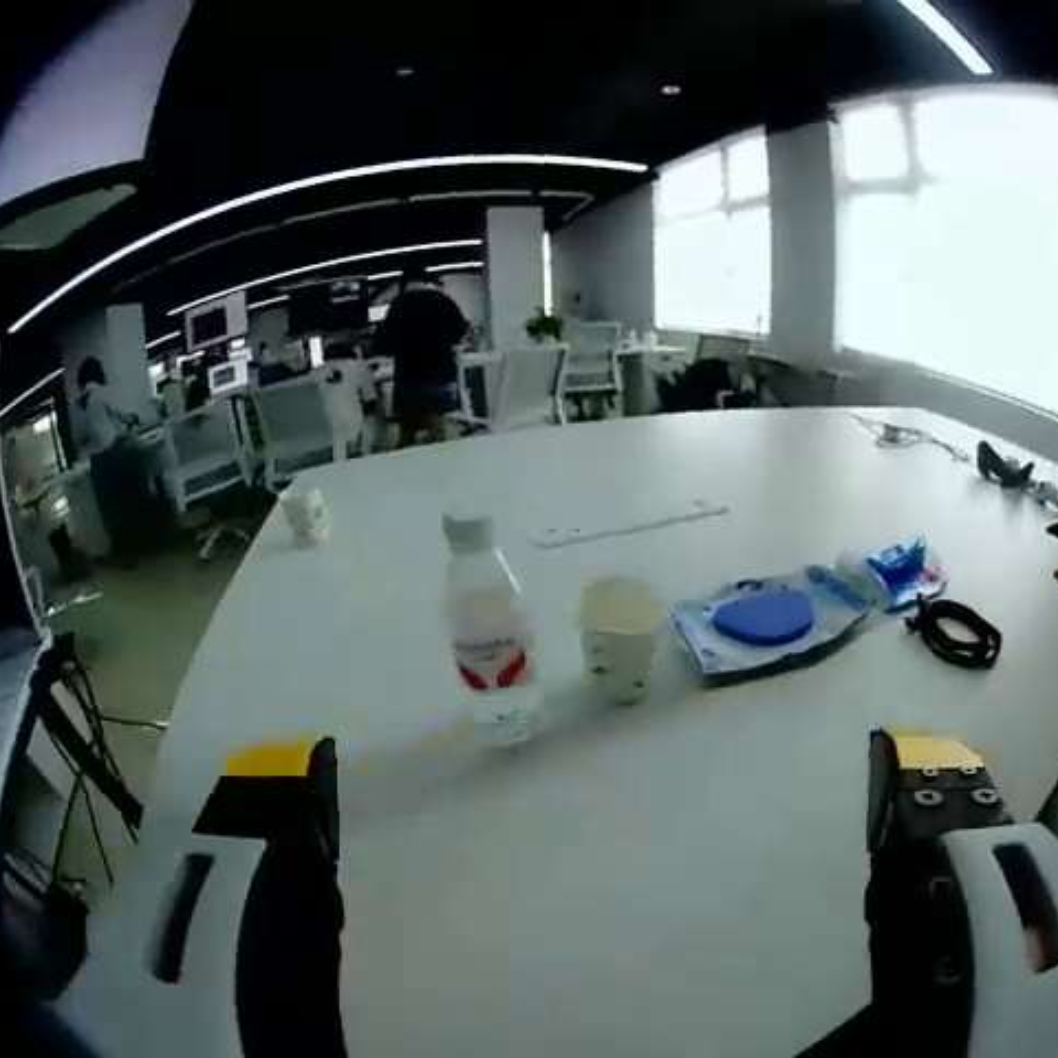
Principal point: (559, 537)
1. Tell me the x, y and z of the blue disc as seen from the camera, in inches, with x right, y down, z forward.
(7.0, 2.8, 16.6)
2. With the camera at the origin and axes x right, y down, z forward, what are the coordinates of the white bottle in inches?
(-2.2, 2.2, 10.6)
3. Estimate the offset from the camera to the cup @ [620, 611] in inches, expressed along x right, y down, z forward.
(1.0, 2.0, 13.5)
